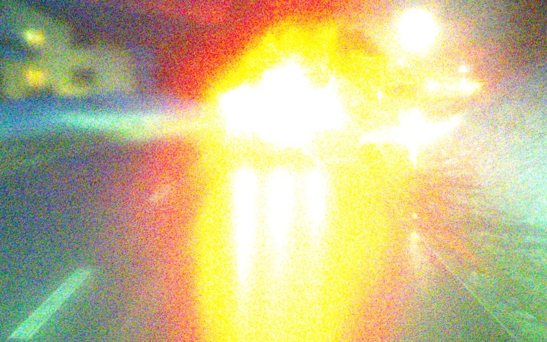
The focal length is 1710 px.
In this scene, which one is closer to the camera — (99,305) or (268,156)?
(99,305)

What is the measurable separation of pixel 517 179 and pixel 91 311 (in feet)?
44.2

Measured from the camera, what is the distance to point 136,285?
43.7 feet

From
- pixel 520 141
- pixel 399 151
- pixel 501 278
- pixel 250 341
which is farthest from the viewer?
pixel 399 151

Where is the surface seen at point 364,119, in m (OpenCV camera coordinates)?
(1.66, -0.94, 31.23)

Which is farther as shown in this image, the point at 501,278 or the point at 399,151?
the point at 399,151

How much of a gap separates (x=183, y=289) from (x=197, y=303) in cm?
89

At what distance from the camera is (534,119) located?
1146 inches

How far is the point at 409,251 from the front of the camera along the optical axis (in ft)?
104

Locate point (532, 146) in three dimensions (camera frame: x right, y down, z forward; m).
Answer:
(4.14, -0.39, 27.26)

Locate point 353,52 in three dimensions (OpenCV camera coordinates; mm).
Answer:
(1459, -2154, 31152)

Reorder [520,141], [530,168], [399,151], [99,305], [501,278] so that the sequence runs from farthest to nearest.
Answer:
1. [399,151]
2. [520,141]
3. [530,168]
4. [501,278]
5. [99,305]

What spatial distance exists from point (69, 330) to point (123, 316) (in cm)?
100

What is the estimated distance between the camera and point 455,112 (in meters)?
29.1

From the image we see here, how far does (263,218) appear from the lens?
1271 inches

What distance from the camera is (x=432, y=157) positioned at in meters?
29.1

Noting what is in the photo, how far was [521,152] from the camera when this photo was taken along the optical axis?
27416 millimetres

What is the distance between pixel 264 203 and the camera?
32.6 metres

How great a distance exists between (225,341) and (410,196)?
2127cm

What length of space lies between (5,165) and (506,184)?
31.5 feet

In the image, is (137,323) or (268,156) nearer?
(137,323)

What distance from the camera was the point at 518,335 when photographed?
10.8 m

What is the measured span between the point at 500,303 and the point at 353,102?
19.1 metres
